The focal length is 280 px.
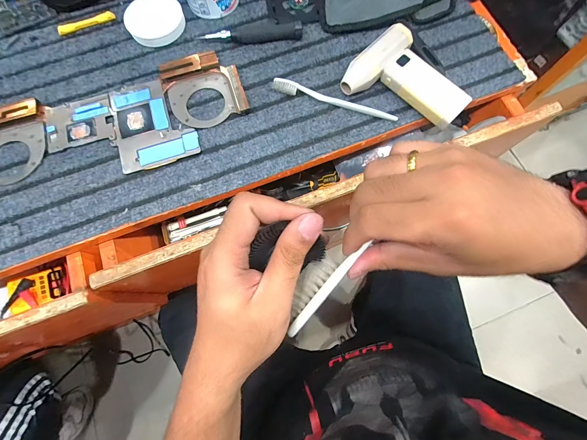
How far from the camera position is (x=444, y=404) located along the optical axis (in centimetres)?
27.7

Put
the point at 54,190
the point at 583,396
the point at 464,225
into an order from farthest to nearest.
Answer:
1. the point at 583,396
2. the point at 54,190
3. the point at 464,225

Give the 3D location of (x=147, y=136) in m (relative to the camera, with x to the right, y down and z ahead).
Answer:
(-0.181, -0.104, 0.354)

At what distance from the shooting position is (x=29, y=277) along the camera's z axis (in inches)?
15.68

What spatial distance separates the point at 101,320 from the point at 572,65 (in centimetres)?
140.6

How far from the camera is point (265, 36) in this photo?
0.39 meters

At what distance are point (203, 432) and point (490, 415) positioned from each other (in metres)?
0.26

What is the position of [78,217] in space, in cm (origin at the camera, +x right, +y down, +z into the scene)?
(-25.1, -0.3, 33.3)

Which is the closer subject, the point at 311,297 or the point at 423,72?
the point at 311,297

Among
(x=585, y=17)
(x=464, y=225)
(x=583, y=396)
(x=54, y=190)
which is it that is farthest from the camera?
(x=583, y=396)

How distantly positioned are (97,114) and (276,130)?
0.23 meters

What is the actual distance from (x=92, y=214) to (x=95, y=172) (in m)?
0.05

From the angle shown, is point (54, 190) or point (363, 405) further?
point (54, 190)

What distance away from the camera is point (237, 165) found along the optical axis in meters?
0.35

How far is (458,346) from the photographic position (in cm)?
45.1

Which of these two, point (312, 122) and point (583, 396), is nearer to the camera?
point (312, 122)

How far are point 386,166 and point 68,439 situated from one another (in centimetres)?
121.4

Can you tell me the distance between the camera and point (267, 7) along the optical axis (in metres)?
0.42

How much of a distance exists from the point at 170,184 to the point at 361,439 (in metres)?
0.33

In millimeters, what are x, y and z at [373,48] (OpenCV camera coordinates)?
(97, -208, 344)

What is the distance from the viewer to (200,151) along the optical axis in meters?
0.35

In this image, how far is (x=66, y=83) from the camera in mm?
386

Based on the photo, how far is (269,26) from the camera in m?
0.39
